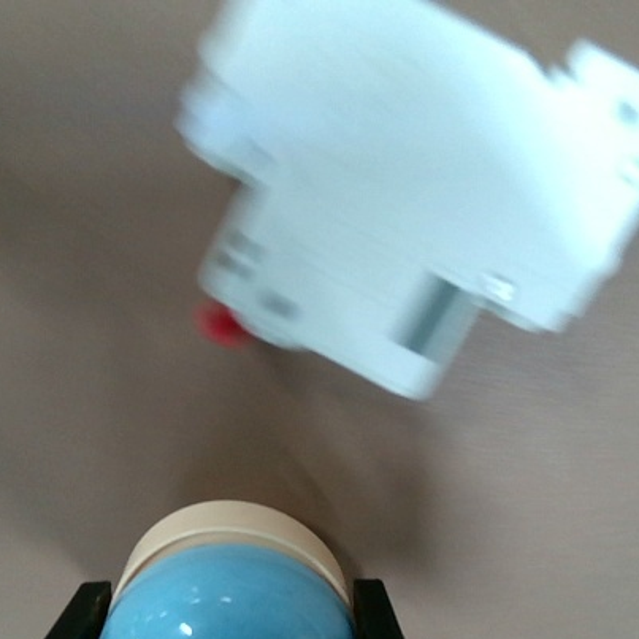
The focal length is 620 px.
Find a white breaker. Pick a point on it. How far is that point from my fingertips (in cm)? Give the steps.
Where the fingertips would meet: pixel (231, 606), depth ≈ 16.4 cm
White breaker: pixel (435, 178), depth ≈ 10.6 cm
Forward = object depth - fingertip depth = 10.6 - 16.4 = -5.8 cm
Right of the fingertips ≈ 3.9 cm
Down from the fingertips ≈ -9.5 cm
Distance = √(forward² + right² + down²) = √((-5.8)² + 3.9² + (-9.5)²) = 11.8 cm
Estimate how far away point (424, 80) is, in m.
0.103
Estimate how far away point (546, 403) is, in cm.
14.6
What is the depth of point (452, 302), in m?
0.112
